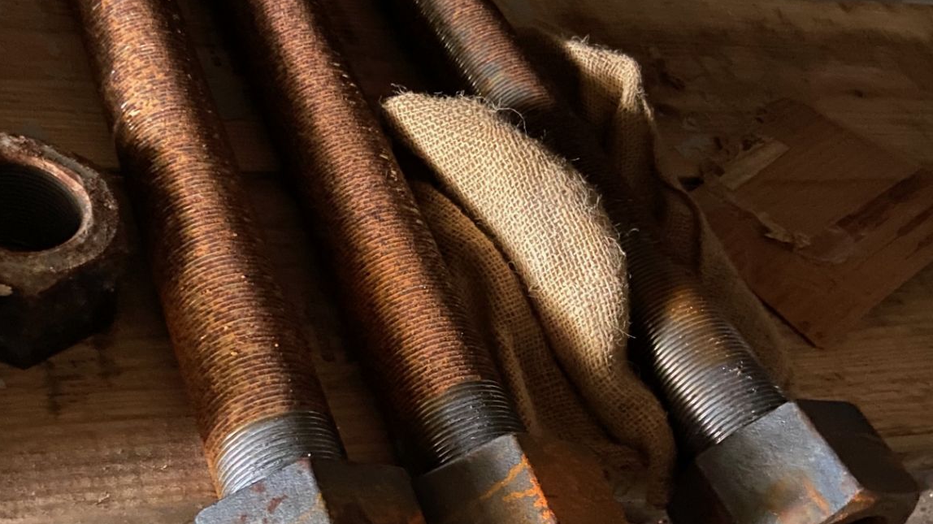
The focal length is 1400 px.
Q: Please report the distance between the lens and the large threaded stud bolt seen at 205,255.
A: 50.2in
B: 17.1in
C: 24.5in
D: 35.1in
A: C
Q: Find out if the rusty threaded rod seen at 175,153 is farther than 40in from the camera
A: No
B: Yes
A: A
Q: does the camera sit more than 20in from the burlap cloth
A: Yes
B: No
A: A
